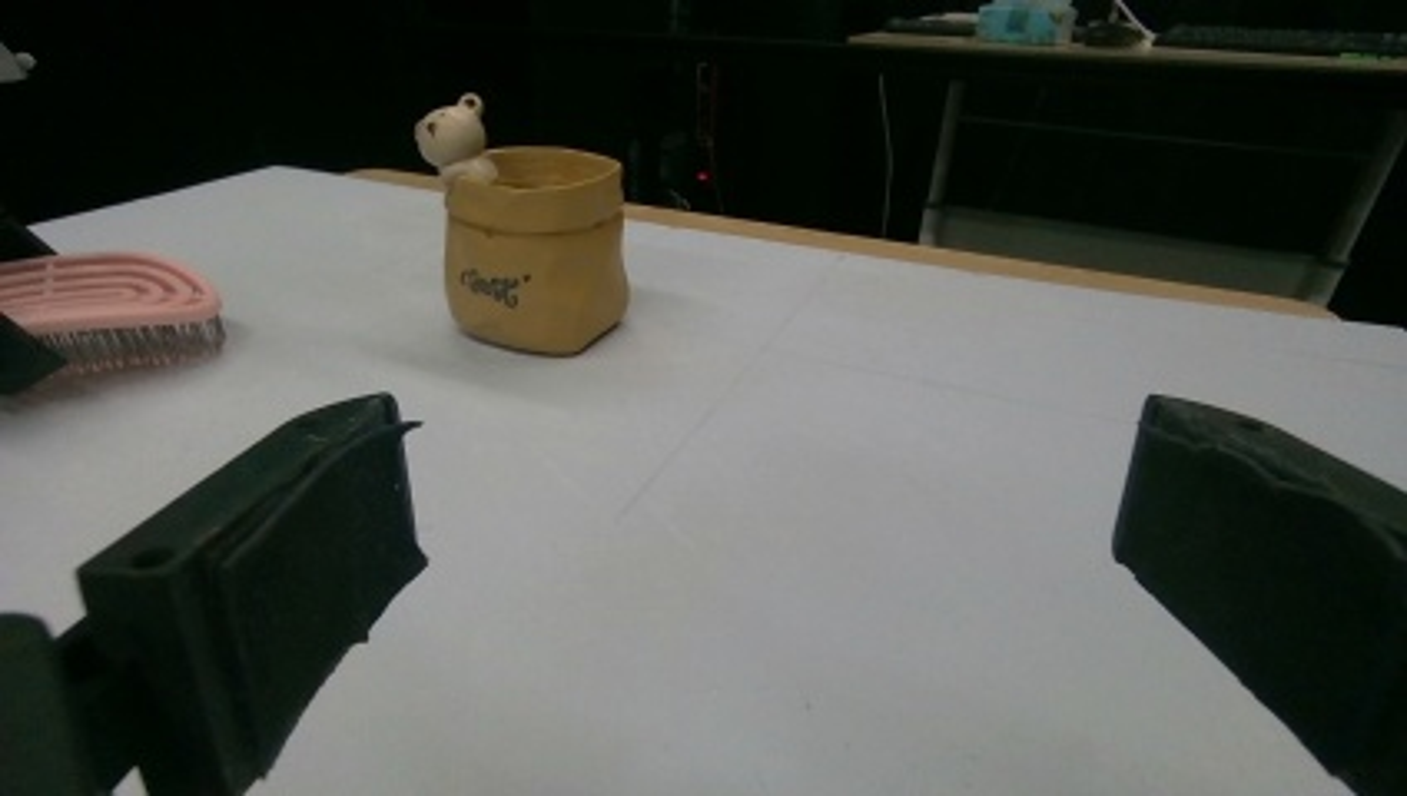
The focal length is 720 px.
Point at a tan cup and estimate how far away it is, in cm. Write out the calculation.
Position in the image: (535, 266)
Endpoints: (446, 250), (618, 250)
Size in pixels = 618 - 446 = 172 px
True size: about 7.6 cm
Depth = focal length * true size / size in pixels = 720 * 7.6 / 172 = 31.8 cm
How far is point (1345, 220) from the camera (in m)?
1.321
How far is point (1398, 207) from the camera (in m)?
1.279
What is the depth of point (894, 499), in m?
0.242
